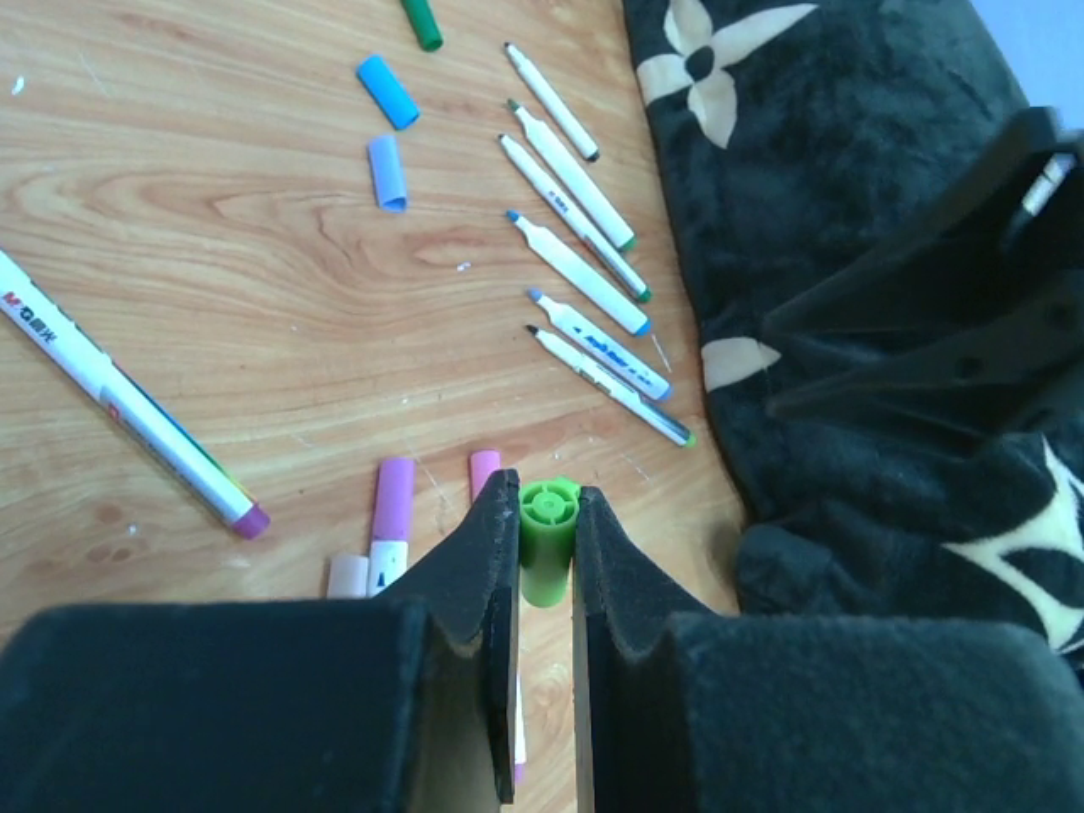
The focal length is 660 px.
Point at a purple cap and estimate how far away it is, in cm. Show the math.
Location: (393, 512)
Opposite edges: (390, 539), (397, 458)
Size in pixels = √((397 - 390)² + (539 - 458)²) = 81 px
Real size ≈ 2.9 cm
Depth = focal length × real size / size in pixels = 660 × 2.9 / 81 = 23.6 cm
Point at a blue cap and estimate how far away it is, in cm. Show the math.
Location: (375, 71)
Opposite edges: (366, 62), (410, 123)
Size in pixels = √((410 - 366)² + (123 - 62)²) = 75 px
Real size ≈ 3.2 cm
Depth = focal length × real size / size in pixels = 660 × 3.2 / 75 = 28.2 cm
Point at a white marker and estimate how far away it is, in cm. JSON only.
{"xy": [544, 241], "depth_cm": 34.5}
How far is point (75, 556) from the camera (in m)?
0.17
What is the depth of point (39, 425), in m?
0.17
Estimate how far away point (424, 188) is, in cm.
30.3
